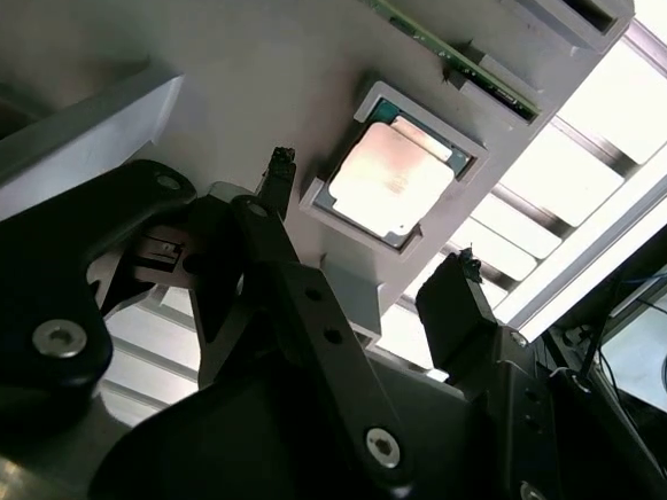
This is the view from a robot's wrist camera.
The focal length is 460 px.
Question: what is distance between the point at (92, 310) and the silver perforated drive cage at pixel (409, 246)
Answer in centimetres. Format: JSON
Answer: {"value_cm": null}

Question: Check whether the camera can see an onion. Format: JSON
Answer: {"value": false}

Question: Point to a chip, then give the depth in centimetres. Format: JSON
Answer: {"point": [393, 178], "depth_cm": 19.5}

